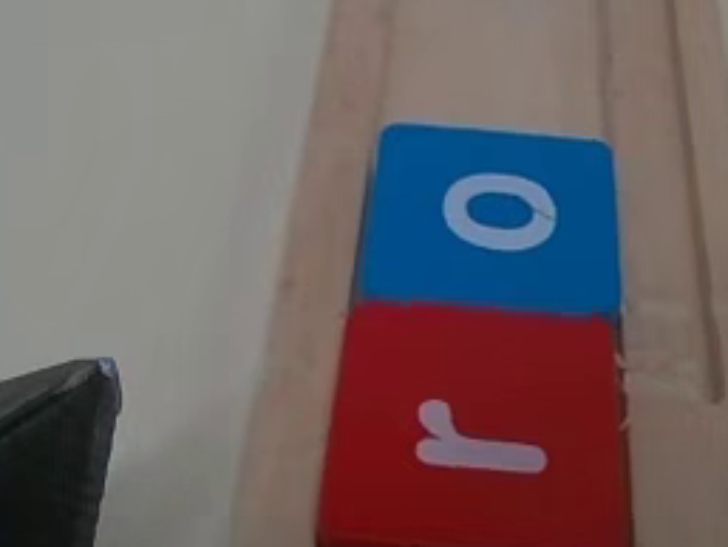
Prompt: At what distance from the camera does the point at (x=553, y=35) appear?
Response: 16.6 cm

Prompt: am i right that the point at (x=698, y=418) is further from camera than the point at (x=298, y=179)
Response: no

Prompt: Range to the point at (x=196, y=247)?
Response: 14.4 cm

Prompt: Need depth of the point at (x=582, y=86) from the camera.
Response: 15.9 cm

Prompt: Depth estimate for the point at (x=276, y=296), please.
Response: 13.2 cm

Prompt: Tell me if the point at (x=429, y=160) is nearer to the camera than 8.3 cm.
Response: no

